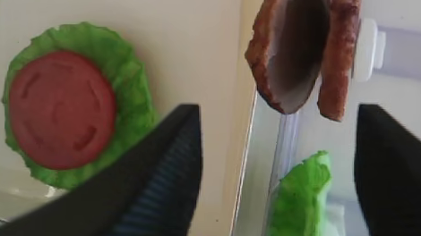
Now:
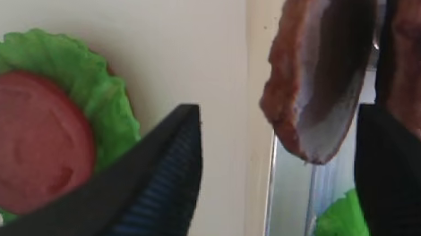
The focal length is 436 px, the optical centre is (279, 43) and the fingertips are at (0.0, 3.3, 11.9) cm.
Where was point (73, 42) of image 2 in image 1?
[111, 33]
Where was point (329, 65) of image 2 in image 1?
[291, 39]
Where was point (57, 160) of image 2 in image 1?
[85, 121]
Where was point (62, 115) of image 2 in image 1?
[95, 85]
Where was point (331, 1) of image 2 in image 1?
out of view
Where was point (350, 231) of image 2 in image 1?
[305, 189]
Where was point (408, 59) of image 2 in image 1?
[335, 24]
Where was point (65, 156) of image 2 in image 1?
[92, 118]
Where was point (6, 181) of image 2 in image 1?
[40, 138]
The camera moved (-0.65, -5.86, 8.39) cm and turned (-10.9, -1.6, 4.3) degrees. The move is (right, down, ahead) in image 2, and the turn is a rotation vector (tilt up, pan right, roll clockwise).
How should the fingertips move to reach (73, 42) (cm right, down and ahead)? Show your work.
Same point in image 1: (111, 33)
Lens distortion: small
Without the rotation = (111, 33) rotated by (10.9, 1.6, -4.3) degrees = (118, -38)
Parallax in y = -38 − 42 = -80 px
Pixels from centre = -38 − 43 = -81 px
Depth = (focal length × move down − pixels from centre × move ahead) / parallax = (436 × (-5.86) − (-81) × 8.39) / (-80) = (-2554.96 − (-679.59)) / (-80) = -1875.37 / (-80) = 23.4 cm
Right of the camera = (x − centre x) × depth / focal length = (73 − 279) × 23.4 / 436 = -11.1 cm
Down from the camera = (y − centre y) × depth / focal length = (42 − 43) × 23.4 / 436 = -0.1 cm
From the fingertips = (right, down, depth) − fingertips = (-11.1, -0.1, 23.4) − (0.0, 3.3, 11.9) = (-11.1, -3.4, 11.5) cm
Is that point where the fingertips would close? no
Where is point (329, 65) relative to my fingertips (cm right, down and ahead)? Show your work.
Same point in image 1: (291, 39)
Lens distortion: small
Without the rotation = (291, 39) rotated by (10.9, 1.6, -4.3) degrees = (300, -46)
Parallax in y = -46 − 65 = -111 px
Pixels from centre = -46 − 43 = -89 px
Depth = (focal length × move down − pixels from centre × move ahead) / parallax = (436 × (-5.86) − (-89) × 8.39) / (-111) = (-2554.96 − (-746.71)) / (-111) = -1808.25 / (-111) = 16.3 cm
Right of the camera = (x − centre x) × depth / focal length = (329 − 279) × 16.3 / 436 = 1.9 cm
Down from the camera = (y − centre y) × depth / focal length = (65 − 43) × 16.3 / 436 = 0.8 cm
From the fingertips = (right, down, depth) − fingertips = (1.9, 0.8, 16.3) − (0.0, 3.3, 11.9) = (1.9, -2.5, 4.4) cm
Is that point where the fingertips would close? no
